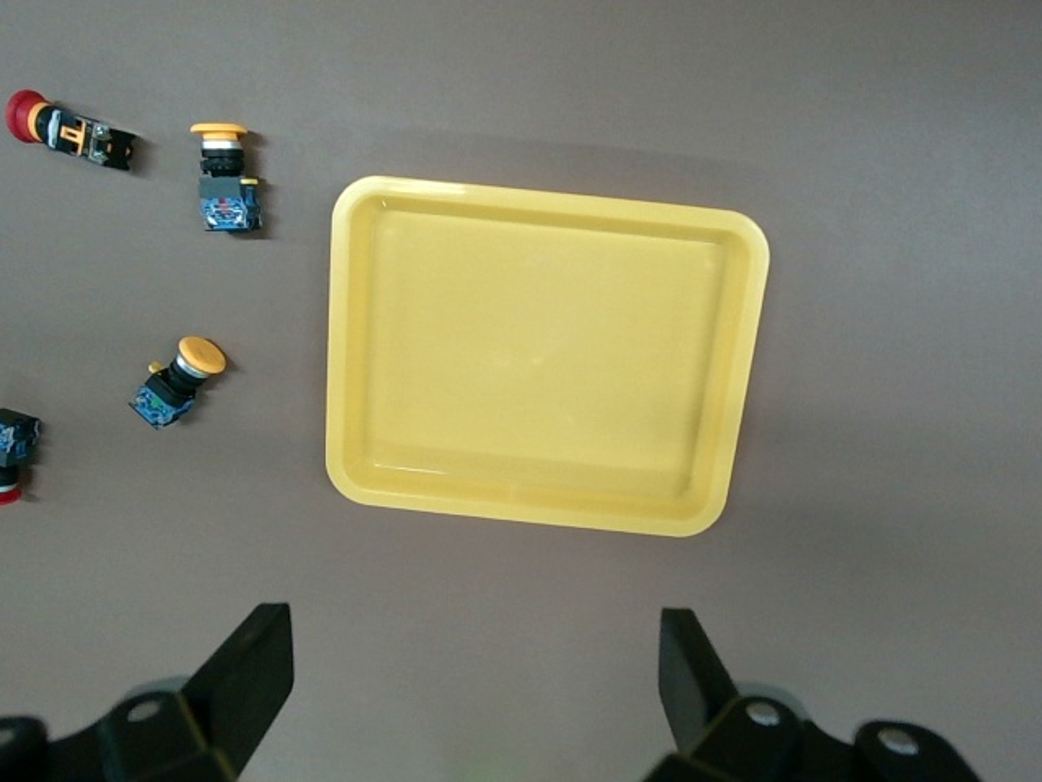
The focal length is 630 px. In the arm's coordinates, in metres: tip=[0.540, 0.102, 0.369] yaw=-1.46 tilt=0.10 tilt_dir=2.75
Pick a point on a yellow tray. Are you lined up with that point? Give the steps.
Yellow tray: at (541, 351)
Going straight down, the gripper lands at: (527, 377)
Error right in the image: about 0.012 m
Error up in the image: about 0.023 m
Image right, in the arm's axes = (cos(yaw), sin(yaw)) = (cos(-1.46), sin(-1.46)) = (0.111, -0.994)
Image up, in the arm's axes = (-sin(yaw), cos(yaw)) = (0.994, 0.111)
Move = error right * image right + error up * image up = 0.012 * (0.111, -0.994) + 0.023 * (0.994, 0.111) = (0.024, -0.009) m
Target = tip + move = (0.540, 0.102) + (0.024, -0.009) = (0.564, 0.093) m
Distance to move = sqrt(0.024^2 + (-0.009)^2) = 0.026 m
Lined up (within 0.02 m)? 0.026 >= 0.02, so no
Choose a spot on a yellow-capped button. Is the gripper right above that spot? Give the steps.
Yellow-capped button: at (197, 351)
Going straight down, the gripper lands at: (527, 377)
Error right in the image: about -0.268 m
Error up in the image: about 0.027 m
Image right, in the arm's axes = (cos(yaw), sin(yaw)) = (cos(-1.46), sin(-1.46)) = (0.111, -0.994)
Image up, in the arm's axes = (-sin(yaw), cos(yaw)) = (0.994, 0.111)
Move = error right * image right + error up * image up = -0.268 * (0.111, -0.994) + 0.027 * (0.994, 0.111) = (-0.003, 0.269) m
Target = tip + move = (0.540, 0.102) + (-0.003, 0.269) = (0.537, 0.371) m
Distance to move = sqrt((-0.003)^2 + 0.269^2) = 0.269 m
Lined up (within 0.02 m)? 0.269 >= 0.02, so no
